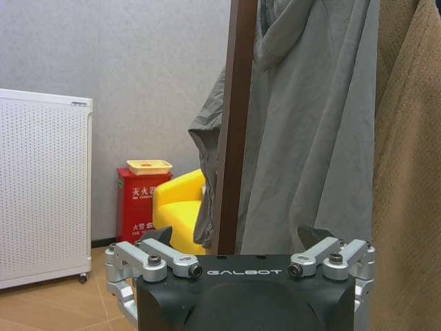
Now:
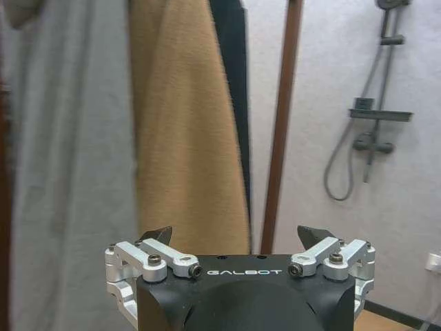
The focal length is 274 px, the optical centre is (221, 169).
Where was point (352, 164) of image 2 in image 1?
out of view
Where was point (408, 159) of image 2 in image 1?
out of view
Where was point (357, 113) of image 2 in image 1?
out of view
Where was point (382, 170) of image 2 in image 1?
out of view
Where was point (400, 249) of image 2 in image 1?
out of view
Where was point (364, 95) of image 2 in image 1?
out of view
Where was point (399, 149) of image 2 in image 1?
out of view
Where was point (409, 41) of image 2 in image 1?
out of view
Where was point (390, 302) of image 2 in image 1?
out of view
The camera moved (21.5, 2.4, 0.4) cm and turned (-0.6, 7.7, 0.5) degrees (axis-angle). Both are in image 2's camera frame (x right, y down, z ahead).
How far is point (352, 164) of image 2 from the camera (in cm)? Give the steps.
In image 1: out of view, so can't triangulate
Depth by eye: about 150.8 cm
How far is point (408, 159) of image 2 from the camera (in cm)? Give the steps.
In image 1: out of view, so can't triangulate
Depth by eye: about 138.0 cm
